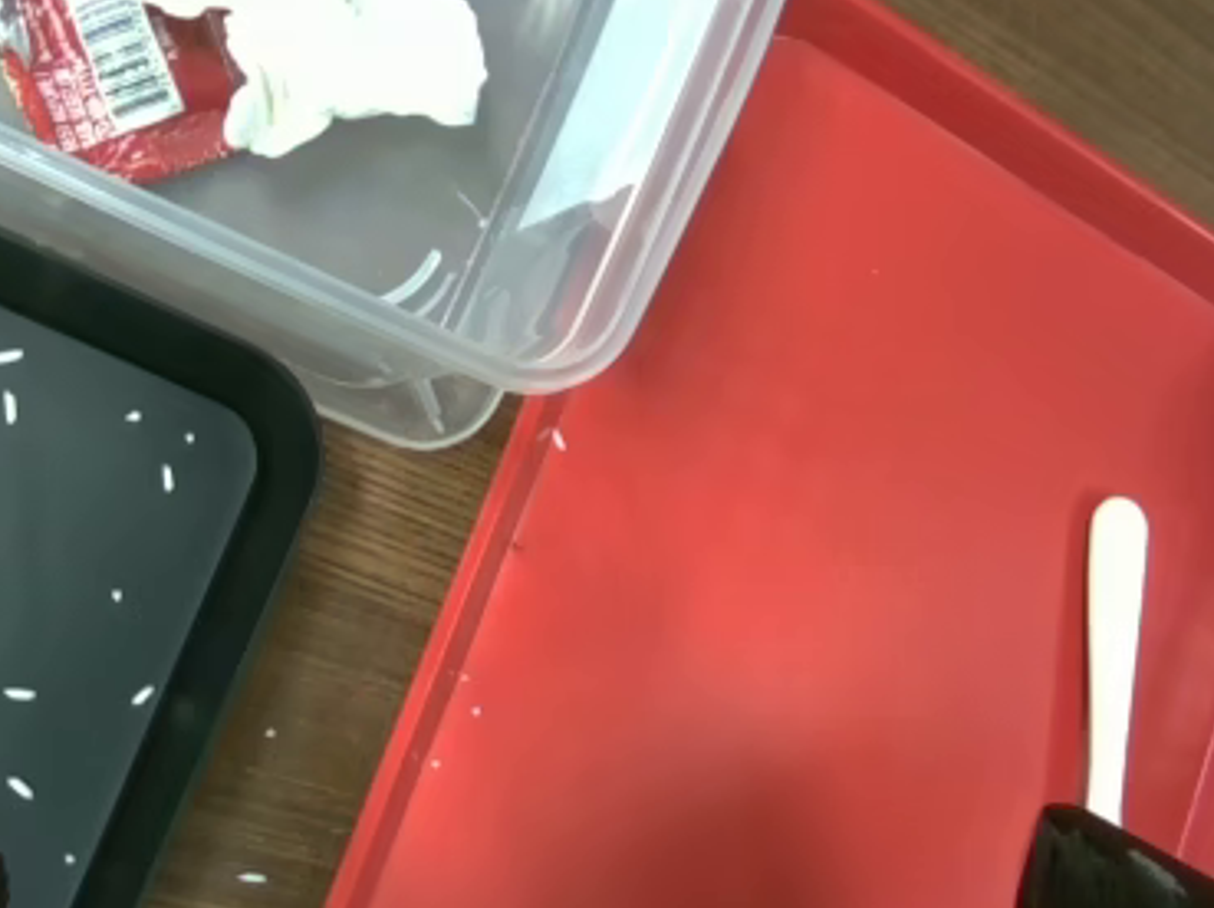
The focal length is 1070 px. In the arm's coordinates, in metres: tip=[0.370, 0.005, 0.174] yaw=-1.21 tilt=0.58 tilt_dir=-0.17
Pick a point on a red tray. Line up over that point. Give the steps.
Red tray: at (741, 741)
Going straight down, the gripper lands at: (277, 641)
Offset right in the image ≈ 0.134 m
Offset up in the image ≈ -0.032 m
Image right, in the arm's axes = (cos(yaw), sin(yaw)) = (cos(-1.21), sin(-1.21)) = (0.353, -0.936)
Image up, in the arm's axes = (-sin(yaw), cos(yaw)) = (0.936, 0.353)
Move = offset right × image right + offset up × image up = 0.134 × (0.353, -0.936) + (-0.032) × (0.936, 0.353) = (0.017, -0.137) m
Goal = tip + move = (0.370, 0.005) + (0.017, -0.137) = (0.387, -0.132) m
Distance to move = √(0.017² + (-0.137)²) = 0.138 m
Lined up to begin with (within 0.02 m)? 0.138 ≥ 0.02, so no
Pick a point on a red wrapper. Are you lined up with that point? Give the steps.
Red wrapper: at (126, 74)
Going straight down, the gripper lands at: (277, 641)
Offset right in the image ≈ -0.039 m
Offset up in the image ≈ 0.132 m
Image right, in the arm's axes = (cos(yaw), sin(yaw)) = (cos(-1.21), sin(-1.21)) = (0.353, -0.936)
Image up, in the arm's axes = (-sin(yaw), cos(yaw)) = (0.936, 0.353)
Move = offset right × image right + offset up × image up = -0.039 × (0.353, -0.936) + 0.132 × (0.936, 0.353) = (0.110, 0.083) m
Goal = tip + move = (0.370, 0.005) + (0.110, 0.083) = (0.480, 0.088) m
Distance to move = √(0.110² + 0.083²) = 0.138 m
Lined up (within 0.02 m)? 0.138 ≥ 0.02, so no
